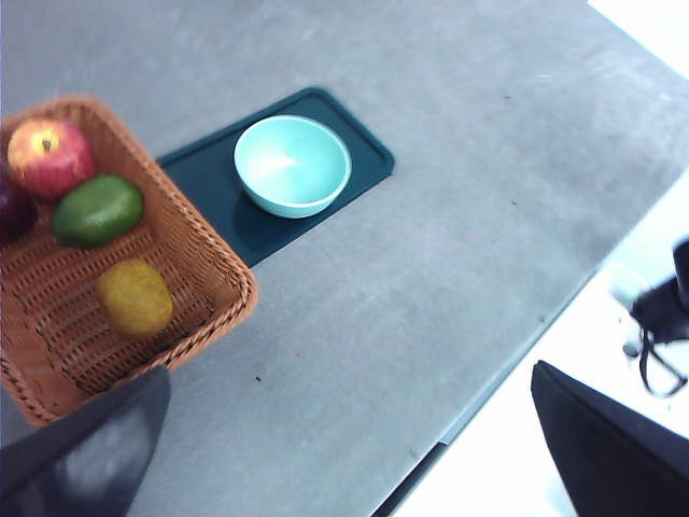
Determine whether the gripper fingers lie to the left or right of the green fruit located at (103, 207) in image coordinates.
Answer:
right
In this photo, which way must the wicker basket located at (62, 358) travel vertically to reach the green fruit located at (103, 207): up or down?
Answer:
up
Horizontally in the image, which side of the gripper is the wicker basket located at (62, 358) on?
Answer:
left
